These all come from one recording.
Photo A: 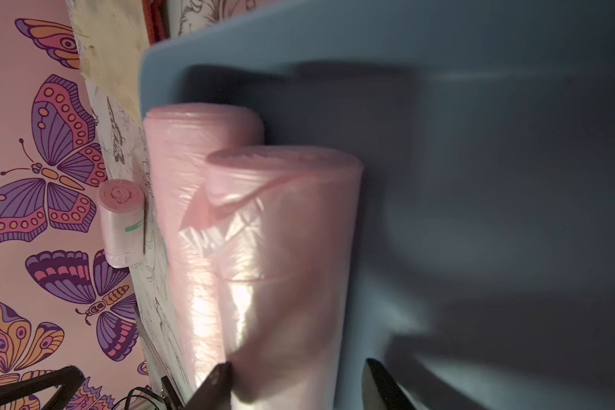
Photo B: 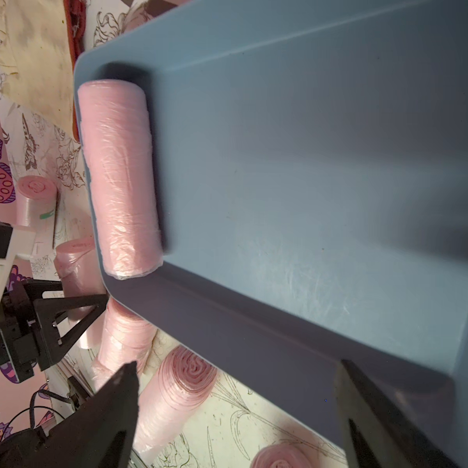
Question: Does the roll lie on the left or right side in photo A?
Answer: left

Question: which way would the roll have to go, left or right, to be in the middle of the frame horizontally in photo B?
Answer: right

